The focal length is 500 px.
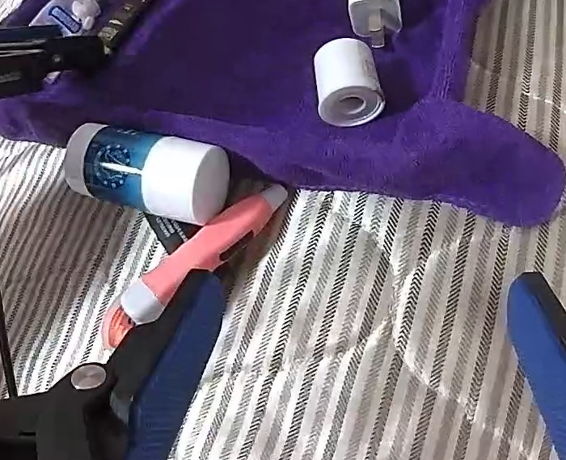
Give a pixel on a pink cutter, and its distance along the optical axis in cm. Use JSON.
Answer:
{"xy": [201, 254], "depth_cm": 20.8}

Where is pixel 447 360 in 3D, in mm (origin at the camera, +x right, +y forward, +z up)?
(61, 180, -52)

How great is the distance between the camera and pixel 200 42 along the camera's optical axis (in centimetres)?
28.5

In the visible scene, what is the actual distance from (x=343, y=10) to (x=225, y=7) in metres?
0.080

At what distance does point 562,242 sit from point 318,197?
0.109m

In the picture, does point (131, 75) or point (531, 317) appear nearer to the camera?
point (531, 317)

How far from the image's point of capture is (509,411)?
16.4cm

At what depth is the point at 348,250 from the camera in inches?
8.28

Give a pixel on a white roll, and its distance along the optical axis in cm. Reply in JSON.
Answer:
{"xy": [348, 82], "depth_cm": 20.4}

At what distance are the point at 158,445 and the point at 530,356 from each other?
7.5 centimetres

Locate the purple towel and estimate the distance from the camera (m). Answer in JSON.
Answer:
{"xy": [276, 20], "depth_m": 0.272}

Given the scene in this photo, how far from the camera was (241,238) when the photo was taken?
21.5 cm

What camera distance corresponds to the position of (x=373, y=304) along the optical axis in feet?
0.651

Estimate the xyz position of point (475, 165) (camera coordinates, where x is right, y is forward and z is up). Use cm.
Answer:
(7.2, 17.5, 2.3)

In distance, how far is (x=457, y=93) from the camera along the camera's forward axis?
0.184 m

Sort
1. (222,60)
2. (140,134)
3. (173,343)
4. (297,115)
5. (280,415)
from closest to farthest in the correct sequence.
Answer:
(173,343), (280,415), (140,134), (297,115), (222,60)

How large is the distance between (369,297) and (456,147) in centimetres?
7.0

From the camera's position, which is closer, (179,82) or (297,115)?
(297,115)

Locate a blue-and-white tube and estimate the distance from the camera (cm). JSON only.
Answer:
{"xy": [150, 170], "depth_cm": 20.5}

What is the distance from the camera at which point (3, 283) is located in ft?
0.882

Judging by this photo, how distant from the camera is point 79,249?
0.258 m
